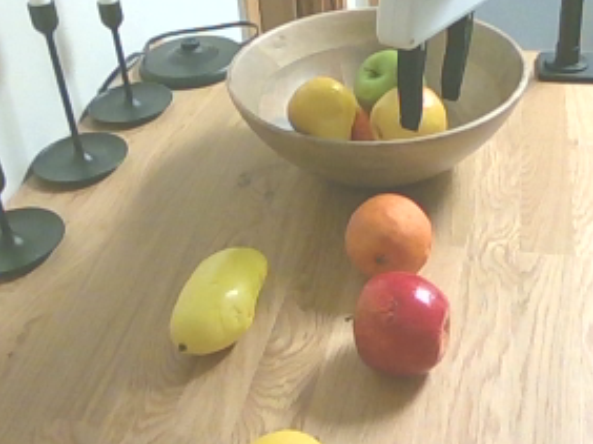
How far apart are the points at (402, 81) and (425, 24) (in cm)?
7.1
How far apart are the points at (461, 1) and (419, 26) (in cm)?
8.9
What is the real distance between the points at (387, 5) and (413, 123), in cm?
14.0
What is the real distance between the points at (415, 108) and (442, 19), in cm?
8.9
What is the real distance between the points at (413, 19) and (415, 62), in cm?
6.3
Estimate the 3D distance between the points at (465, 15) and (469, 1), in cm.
2.4
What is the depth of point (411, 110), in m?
0.80
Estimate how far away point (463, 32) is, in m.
0.84
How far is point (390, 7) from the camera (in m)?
0.72
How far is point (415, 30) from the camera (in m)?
0.72
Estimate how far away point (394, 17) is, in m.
0.72
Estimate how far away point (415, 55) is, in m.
0.77
